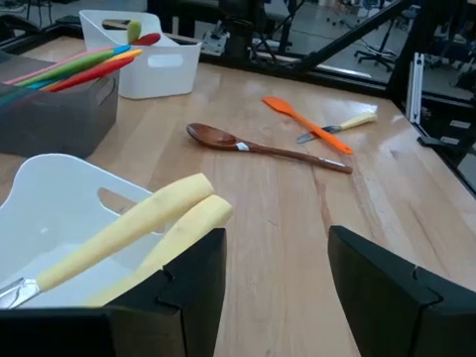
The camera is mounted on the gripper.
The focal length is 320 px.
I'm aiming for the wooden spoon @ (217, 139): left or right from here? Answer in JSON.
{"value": "left"}
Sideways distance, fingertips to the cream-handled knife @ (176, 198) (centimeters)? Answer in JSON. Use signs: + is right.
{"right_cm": -5.1}
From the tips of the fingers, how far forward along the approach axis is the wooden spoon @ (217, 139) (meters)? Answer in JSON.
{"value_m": 0.313}
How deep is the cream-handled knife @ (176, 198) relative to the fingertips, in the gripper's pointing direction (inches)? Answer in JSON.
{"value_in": 3.0}
